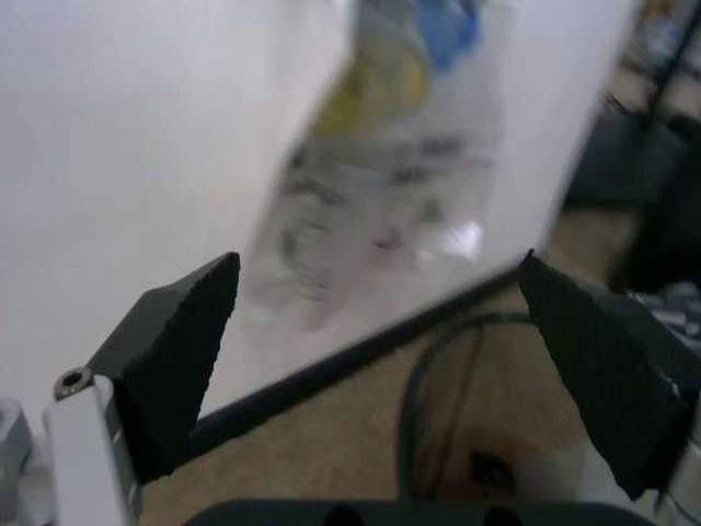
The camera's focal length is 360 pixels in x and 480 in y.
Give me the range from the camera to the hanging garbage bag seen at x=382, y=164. 36.3cm
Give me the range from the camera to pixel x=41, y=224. 26.3cm
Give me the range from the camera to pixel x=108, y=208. 28.2cm
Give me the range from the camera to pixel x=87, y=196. 27.1cm
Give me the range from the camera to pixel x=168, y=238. 31.9cm
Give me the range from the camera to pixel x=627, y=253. 76.5cm
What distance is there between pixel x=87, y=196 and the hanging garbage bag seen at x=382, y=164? 25.7cm
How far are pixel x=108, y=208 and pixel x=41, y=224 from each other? 4.4cm
